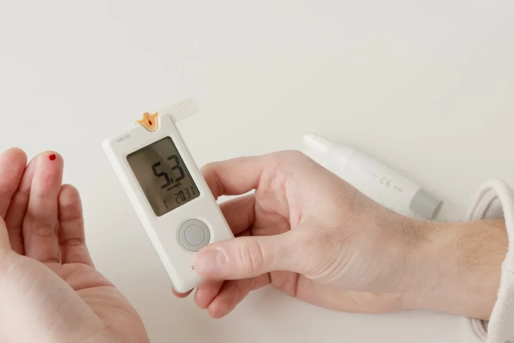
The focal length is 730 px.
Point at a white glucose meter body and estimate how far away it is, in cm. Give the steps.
Position in the image: (167, 194)
Opposite edges: (137, 121), (201, 280)
Apparent size = √((201 - 137)² + (280 - 121)²) = 171 px
True size ≈ 9.7 cm
Depth = focal length · true size / apparent size = 730 · 9.7 / 171 = 41.4 cm
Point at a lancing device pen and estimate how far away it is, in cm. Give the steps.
Position in the image: (373, 177)
Opposite edges: (303, 138), (436, 213)
Apparent size = √((436 - 303)² + (213 - 138)²) = 153 px
True size ≈ 10.0 cm
Depth = focal length · true size / apparent size = 730 · 10.0 / 153 = 47.7 cm
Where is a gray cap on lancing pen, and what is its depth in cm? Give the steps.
Position in the image: (425, 204)
Opposite edges: (412, 197), (437, 212)
Apparent size = √((437 - 412)² + (212 - 197)²) = 29 px
True size ≈ 1.8 cm
Depth = focal length · true size / apparent size = 730 · 1.8 / 29 = 45.3 cm
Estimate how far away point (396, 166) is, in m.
0.485
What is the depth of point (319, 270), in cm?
40.3
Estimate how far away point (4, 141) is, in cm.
50.9
